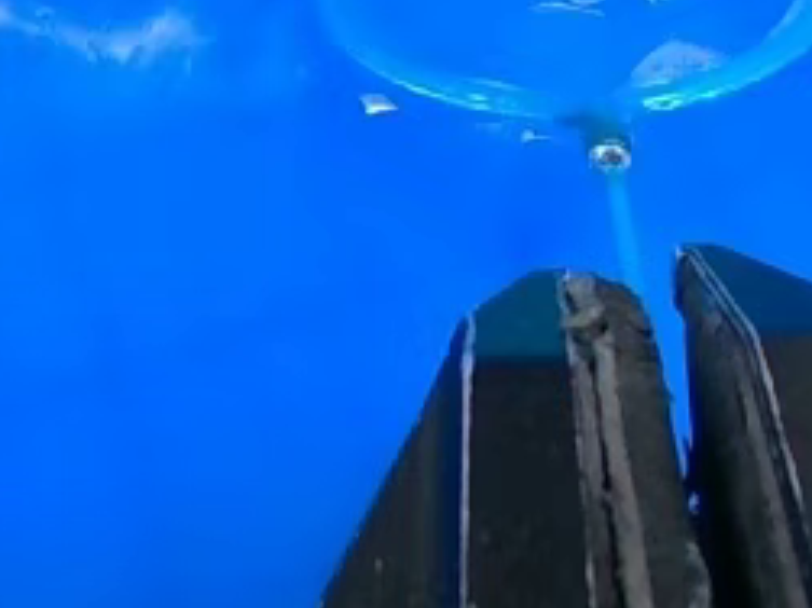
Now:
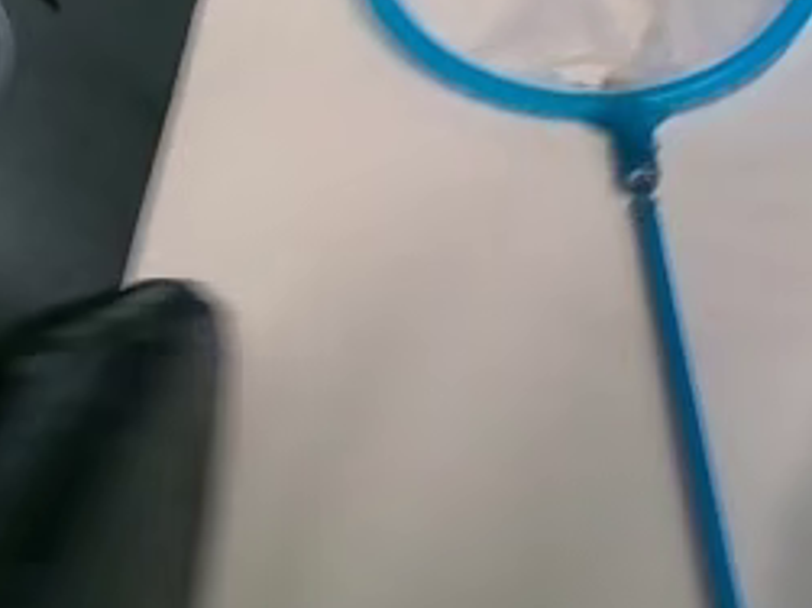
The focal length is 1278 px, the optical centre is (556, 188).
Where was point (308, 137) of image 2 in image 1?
out of view
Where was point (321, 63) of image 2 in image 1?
out of view
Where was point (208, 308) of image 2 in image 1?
on the gripper
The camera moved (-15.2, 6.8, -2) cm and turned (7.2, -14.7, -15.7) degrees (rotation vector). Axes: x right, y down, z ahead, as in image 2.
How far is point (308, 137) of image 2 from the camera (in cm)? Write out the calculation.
In image 1: out of view, so can't triangulate
Estimated depth ~ 19.8 cm
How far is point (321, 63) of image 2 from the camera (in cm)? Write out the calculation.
In image 1: out of view, so can't triangulate
Estimated depth ~ 20.8 cm
